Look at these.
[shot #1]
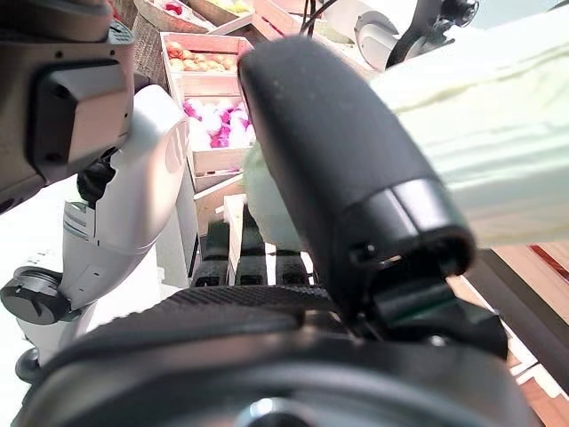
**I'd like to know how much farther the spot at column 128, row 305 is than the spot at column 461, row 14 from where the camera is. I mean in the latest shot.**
approximately 41.6cm

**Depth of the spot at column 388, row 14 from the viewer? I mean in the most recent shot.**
approximately 24.0cm

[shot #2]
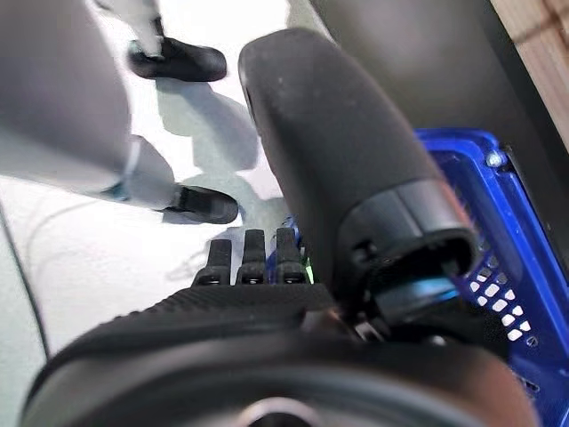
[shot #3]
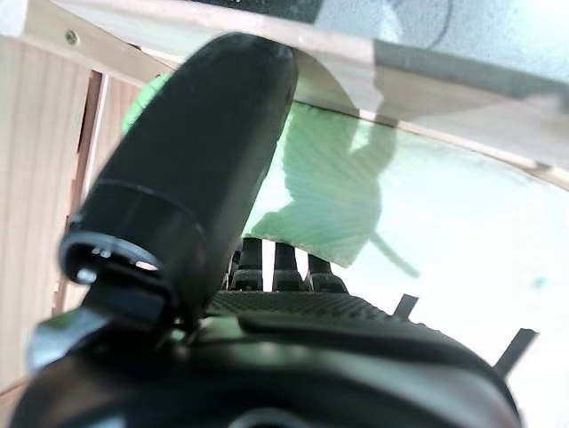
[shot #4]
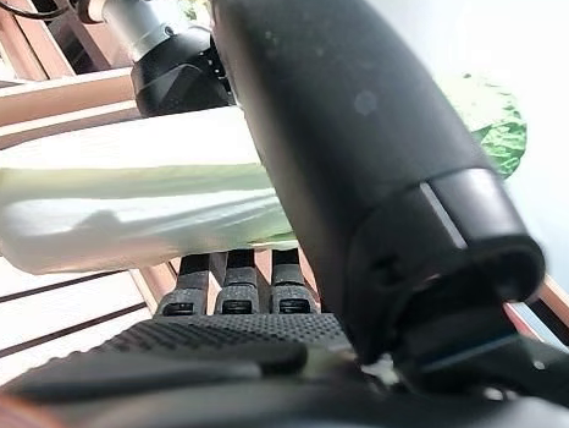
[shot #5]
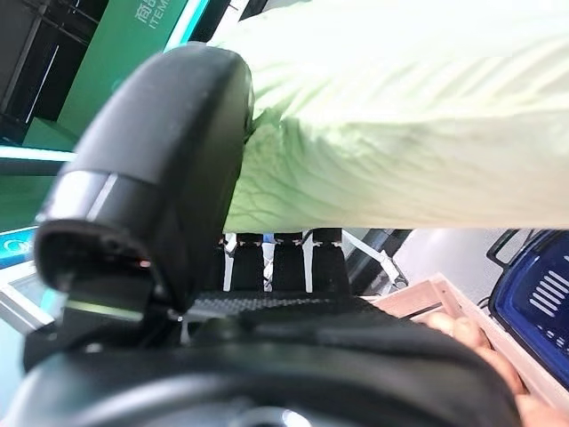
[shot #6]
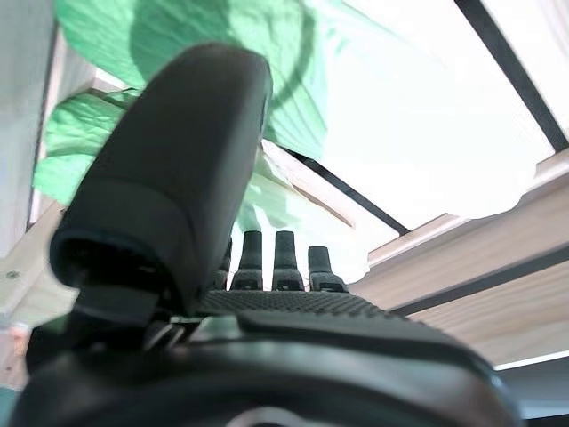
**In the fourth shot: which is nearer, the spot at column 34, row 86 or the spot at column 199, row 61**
the spot at column 199, row 61

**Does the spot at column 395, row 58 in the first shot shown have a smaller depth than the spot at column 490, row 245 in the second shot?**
yep

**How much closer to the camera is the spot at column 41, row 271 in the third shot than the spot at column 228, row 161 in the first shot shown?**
39.9cm

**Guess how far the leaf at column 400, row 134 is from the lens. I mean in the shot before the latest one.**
approximately 8.6cm

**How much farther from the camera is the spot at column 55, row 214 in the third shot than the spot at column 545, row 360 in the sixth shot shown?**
5.3cm

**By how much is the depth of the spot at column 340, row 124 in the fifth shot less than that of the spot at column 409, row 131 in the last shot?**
7.3cm

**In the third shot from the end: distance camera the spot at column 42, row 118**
approximately 51.6cm

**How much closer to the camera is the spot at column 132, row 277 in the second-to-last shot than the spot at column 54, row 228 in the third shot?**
16.0cm

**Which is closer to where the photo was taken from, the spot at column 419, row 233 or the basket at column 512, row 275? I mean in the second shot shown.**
the spot at column 419, row 233

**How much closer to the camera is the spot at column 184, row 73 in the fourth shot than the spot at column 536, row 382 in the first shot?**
9.9cm

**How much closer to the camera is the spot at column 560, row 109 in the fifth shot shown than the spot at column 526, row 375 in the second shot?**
25.3cm

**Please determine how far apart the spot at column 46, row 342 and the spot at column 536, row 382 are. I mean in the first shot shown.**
approximately 69.9cm

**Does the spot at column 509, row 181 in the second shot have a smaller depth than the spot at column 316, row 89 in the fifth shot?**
nope

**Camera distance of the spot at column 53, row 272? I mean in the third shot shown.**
approximately 22.4cm

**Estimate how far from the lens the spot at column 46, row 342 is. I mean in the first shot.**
approximately 42.9cm

